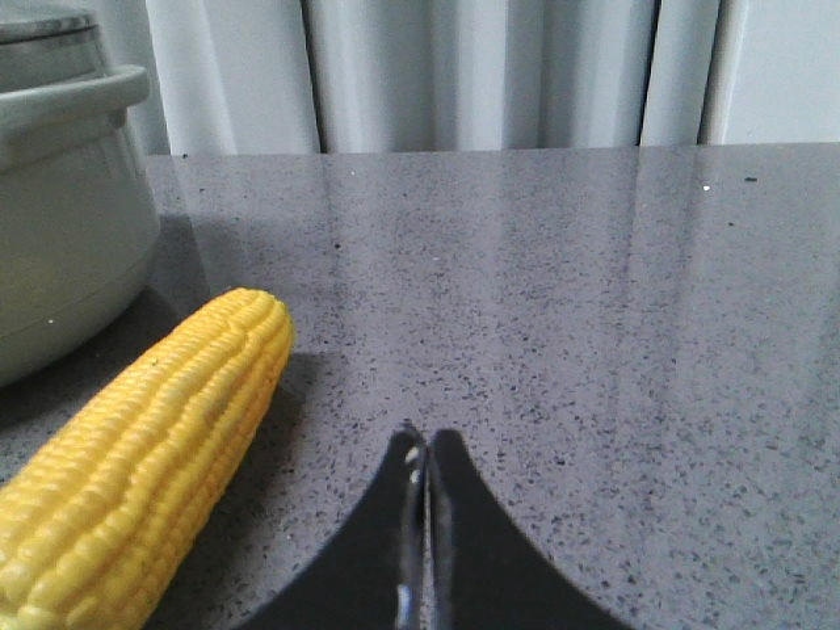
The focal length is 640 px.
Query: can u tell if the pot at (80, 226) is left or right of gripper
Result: left
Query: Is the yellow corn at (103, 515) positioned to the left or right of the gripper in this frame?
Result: left
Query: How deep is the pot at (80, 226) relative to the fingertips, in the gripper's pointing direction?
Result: 16.1 centimeters
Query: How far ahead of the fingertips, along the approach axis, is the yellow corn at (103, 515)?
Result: 2.8 centimeters
